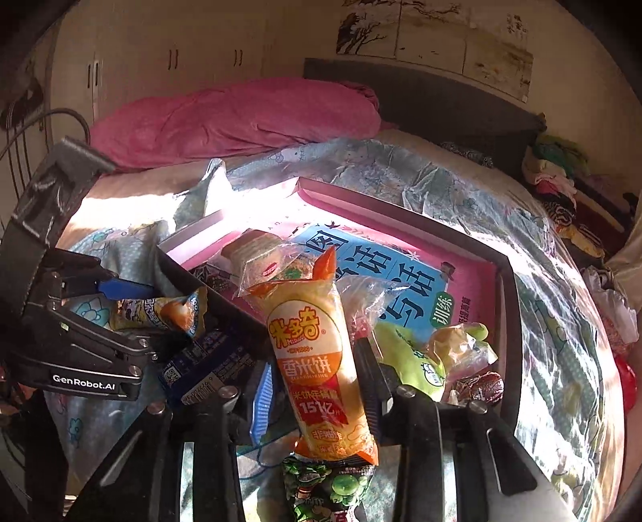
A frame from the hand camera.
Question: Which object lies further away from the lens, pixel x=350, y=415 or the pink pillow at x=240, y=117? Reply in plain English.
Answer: The pink pillow at x=240, y=117, I'd say.

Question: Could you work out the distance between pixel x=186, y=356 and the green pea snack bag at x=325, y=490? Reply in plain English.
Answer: It's about 110mm.

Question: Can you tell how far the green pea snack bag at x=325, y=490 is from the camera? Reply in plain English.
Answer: Close to 88mm.

